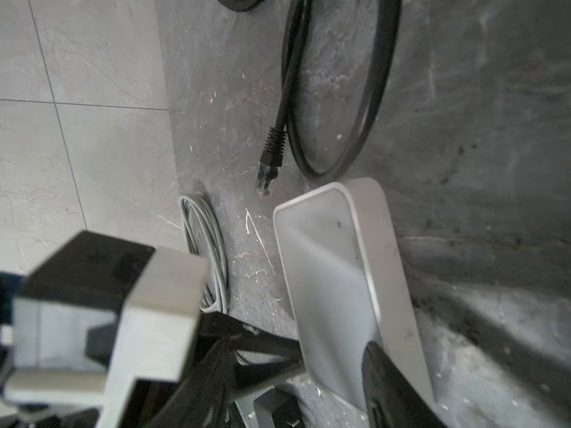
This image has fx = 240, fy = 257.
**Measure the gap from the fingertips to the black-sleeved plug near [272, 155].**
10.5 cm

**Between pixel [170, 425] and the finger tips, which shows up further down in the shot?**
pixel [170, 425]

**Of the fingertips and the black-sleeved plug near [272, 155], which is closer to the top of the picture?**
the black-sleeved plug near [272, 155]

